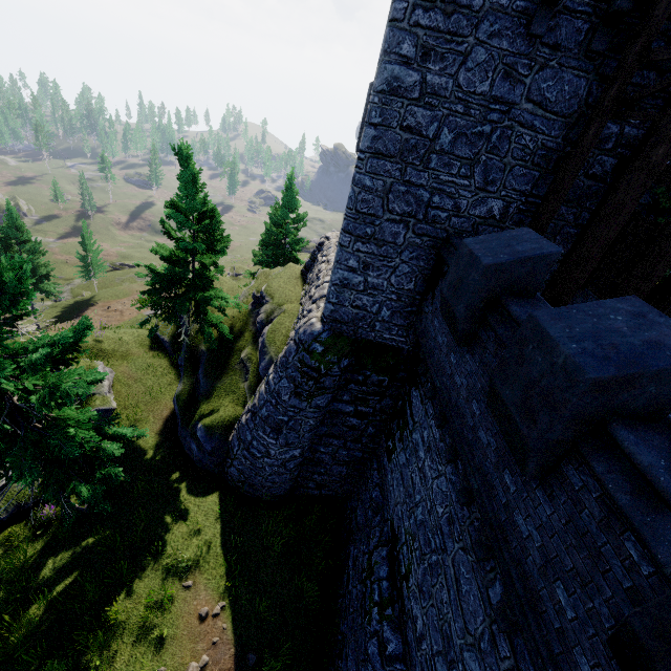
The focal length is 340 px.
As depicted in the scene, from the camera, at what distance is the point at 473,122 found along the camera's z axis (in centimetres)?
780

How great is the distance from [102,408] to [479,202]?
1795 centimetres

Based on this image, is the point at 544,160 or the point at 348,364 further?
the point at 348,364

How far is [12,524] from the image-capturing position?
11.8m

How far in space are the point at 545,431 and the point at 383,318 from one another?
717 centimetres

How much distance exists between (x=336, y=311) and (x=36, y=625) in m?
12.4

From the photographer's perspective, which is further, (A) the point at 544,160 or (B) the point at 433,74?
(A) the point at 544,160

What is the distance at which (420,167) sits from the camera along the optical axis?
27.6 ft

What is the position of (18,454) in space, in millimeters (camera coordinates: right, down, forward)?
(-7297, 2738, 7719)

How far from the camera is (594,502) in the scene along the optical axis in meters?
3.74

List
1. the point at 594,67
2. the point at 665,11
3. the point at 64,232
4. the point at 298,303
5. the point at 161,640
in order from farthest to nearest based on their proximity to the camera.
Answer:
the point at 64,232
the point at 298,303
the point at 161,640
the point at 594,67
the point at 665,11

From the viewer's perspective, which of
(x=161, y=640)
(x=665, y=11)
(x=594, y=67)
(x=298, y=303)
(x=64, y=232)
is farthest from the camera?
(x=64, y=232)

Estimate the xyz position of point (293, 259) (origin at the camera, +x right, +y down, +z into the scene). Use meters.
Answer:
(-4.28, -7.66, 33.81)

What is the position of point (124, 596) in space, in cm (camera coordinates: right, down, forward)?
(-645, 796, 1025)

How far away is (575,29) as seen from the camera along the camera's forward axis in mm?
6812

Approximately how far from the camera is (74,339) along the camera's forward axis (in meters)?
9.18

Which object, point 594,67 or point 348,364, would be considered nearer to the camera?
point 594,67

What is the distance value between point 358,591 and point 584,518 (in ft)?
30.9

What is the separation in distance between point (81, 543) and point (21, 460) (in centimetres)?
587

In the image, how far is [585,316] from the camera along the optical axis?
4.27m

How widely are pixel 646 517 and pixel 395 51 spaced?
355 inches

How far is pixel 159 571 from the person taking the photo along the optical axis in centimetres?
1092

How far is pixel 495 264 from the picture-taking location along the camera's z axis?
5.96 m
